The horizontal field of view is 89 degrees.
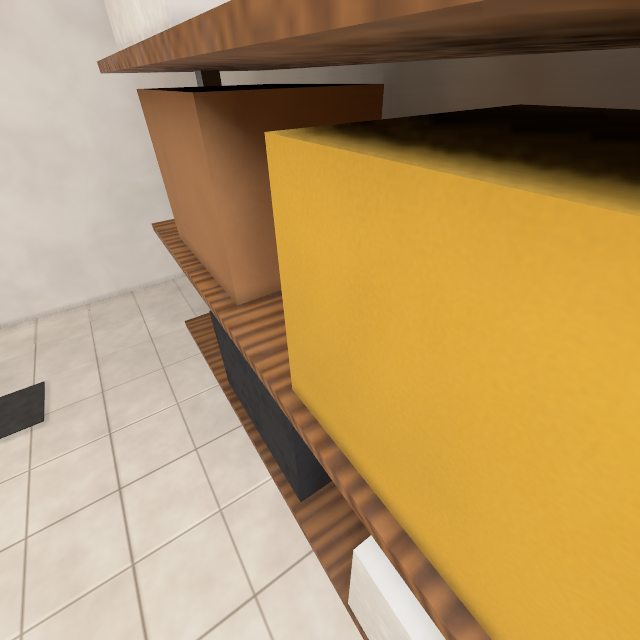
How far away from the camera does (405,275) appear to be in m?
0.255

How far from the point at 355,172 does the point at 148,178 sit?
241.0 cm

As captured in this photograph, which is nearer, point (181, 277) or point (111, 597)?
point (111, 597)

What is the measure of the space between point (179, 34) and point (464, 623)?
2.409 feet

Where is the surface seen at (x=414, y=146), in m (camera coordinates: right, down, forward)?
(0.078, -0.143, 0.269)

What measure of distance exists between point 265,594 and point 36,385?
5.171 ft

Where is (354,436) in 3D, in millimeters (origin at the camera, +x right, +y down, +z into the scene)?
(47, 159, 448)

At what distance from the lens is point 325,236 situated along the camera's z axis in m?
0.332

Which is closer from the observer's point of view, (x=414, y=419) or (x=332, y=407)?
(x=414, y=419)

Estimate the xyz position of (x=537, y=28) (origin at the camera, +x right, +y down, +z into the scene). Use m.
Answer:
(0.143, -0.191, 0.215)

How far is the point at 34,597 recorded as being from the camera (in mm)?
1017

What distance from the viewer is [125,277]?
241.5 centimetres

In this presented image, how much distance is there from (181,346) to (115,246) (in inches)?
37.56

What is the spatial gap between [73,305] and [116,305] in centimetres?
29.3

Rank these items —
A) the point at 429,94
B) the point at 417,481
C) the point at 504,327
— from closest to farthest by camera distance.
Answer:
the point at 504,327 → the point at 417,481 → the point at 429,94

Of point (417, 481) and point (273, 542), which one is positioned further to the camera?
point (273, 542)

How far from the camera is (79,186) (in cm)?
201.3

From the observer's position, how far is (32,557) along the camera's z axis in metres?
1.102

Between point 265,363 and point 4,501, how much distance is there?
1.382m

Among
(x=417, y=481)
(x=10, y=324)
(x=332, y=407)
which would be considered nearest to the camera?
(x=417, y=481)

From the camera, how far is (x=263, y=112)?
65.2 cm

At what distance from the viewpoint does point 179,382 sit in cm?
172.5

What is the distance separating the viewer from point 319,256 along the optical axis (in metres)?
0.356
